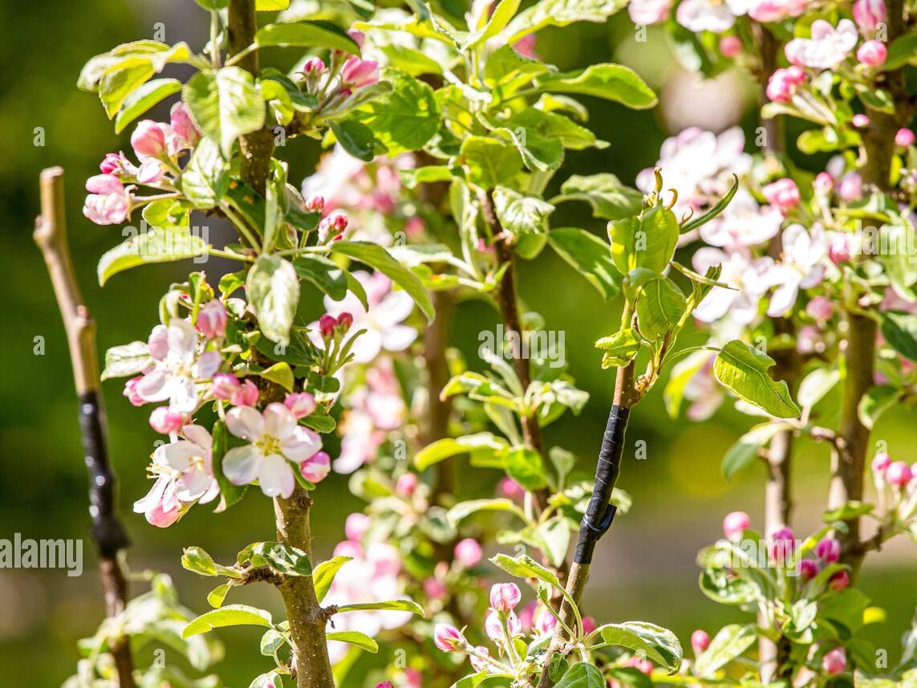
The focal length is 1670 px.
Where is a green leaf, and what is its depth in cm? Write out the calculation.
Position in the image: (603, 85)
Opposite edges: (537, 79), (654, 92)
Size in pixels = sqrt((654 - 537)^2 + (92 - 79)^2) = 118 px
Physical size ≈ 6.5 cm
Distance from the camera = focal length * physical size / size in pixels = 1670 * 6.5 / 118 = 92.0 cm
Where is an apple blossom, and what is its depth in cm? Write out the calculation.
Position in the image: (267, 448)
Opposite edges: (264, 409), (272, 497)
Size in pixels = sqrt((272 - 264)^2 + (497 - 409)^2) = 88 px
Physical size ≈ 4.0 cm
Distance from the camera = focal length * physical size / size in pixels = 1670 * 4.0 / 88 = 75.9 cm
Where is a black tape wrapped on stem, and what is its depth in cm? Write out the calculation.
Position in the image: (100, 479)
Opposite edges: (86, 394), (113, 556)
Size in pixels = sqrt((113 - 86)^2 + (556 - 394)^2) = 164 px
Physical size ≈ 9.8 cm
Distance from the camera = focal length * physical size / size in pixels = 1670 * 9.8 / 164 = 99.8 cm
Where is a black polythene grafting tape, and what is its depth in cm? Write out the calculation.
Position in the image: (602, 485)
Opposite edges: (583, 564), (622, 407)
Size in pixels = sqrt((622 - 583)^2 + (564 - 407)^2) = 162 px
Physical size ≈ 7.5 cm
Distance from the camera = focal length * physical size / size in pixels = 1670 * 7.5 / 162 = 77.3 cm
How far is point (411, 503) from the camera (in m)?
1.204
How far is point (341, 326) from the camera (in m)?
0.808
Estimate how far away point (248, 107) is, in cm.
72.3
